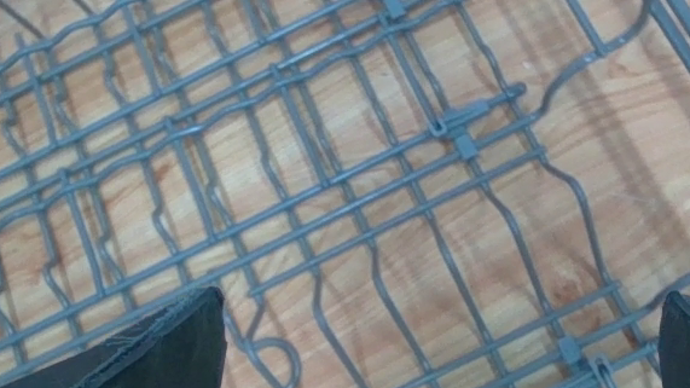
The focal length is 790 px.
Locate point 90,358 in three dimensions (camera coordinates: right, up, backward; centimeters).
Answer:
(-3.4, -2.2, -11.1)

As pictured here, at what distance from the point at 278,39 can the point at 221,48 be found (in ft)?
0.096

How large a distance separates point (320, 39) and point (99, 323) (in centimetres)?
17.6

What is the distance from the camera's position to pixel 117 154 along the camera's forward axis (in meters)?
0.414

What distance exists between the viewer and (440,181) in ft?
1.205

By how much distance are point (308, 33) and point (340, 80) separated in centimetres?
3.3

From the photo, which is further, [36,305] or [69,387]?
[36,305]

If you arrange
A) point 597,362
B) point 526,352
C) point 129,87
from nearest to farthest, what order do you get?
point 597,362
point 526,352
point 129,87

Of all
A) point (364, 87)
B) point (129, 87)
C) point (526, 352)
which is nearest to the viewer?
point (526, 352)

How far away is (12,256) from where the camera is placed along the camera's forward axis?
0.410 meters

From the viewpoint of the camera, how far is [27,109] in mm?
435

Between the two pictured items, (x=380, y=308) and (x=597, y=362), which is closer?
(x=597, y=362)

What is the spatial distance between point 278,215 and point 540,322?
0.438 ft

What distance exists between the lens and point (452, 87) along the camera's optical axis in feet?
1.250

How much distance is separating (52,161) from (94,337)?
99 millimetres

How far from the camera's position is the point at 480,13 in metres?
0.390

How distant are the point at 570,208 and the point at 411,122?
0.286ft

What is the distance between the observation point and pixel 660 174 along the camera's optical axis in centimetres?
34.3

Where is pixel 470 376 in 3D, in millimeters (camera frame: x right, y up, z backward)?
(55, -79, -335)

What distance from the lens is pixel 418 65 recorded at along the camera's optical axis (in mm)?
389

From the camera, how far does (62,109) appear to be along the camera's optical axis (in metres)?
0.419

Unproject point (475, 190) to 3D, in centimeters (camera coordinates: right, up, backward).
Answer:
(6.1, 0.2, -36.2)

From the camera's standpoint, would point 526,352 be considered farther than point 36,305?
No
